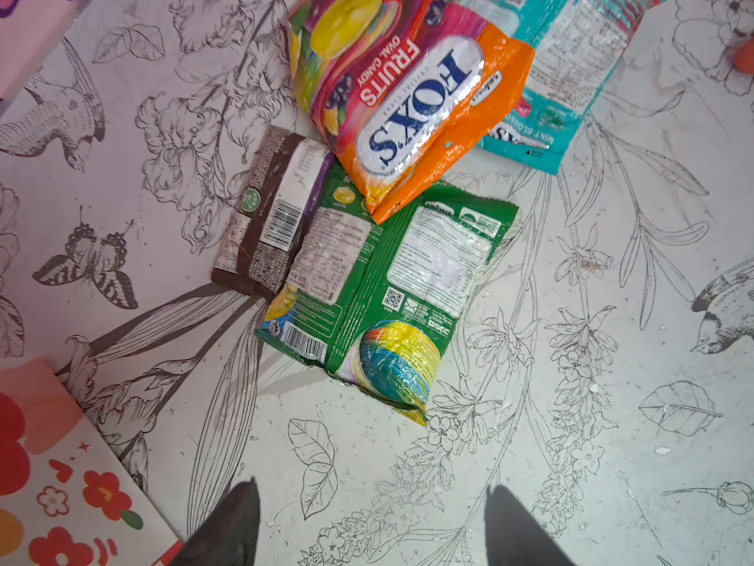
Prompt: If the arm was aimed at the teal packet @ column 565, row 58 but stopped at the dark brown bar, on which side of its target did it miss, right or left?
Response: left

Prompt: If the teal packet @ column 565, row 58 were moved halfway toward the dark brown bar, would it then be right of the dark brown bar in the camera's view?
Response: yes

